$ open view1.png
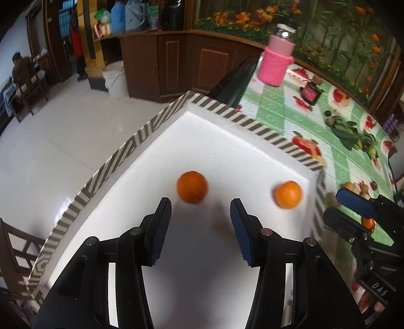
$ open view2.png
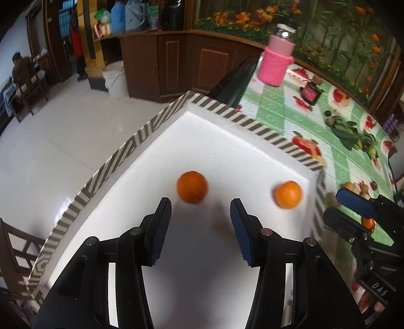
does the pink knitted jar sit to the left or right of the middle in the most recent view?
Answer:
right
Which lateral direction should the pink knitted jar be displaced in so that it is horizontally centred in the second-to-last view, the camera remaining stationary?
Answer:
left
